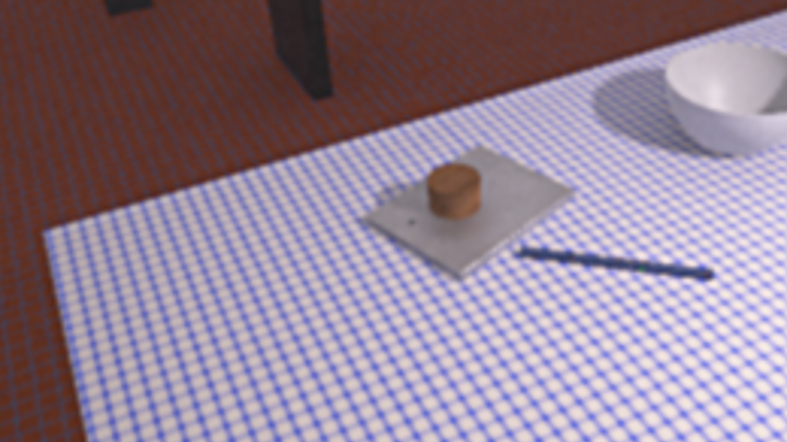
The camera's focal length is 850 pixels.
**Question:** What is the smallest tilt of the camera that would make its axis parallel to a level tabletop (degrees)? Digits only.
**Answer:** 38

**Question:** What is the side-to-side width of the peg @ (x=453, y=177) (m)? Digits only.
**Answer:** 0.053

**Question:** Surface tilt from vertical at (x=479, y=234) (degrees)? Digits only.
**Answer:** 89

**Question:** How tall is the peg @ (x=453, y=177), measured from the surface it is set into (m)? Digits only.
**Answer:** 0.031

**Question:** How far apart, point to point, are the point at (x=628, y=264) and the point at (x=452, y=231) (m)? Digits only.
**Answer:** 0.165

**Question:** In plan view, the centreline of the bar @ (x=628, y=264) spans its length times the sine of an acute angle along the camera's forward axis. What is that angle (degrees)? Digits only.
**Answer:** 16

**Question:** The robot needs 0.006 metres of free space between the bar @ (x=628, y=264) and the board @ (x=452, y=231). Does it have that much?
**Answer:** Yes.

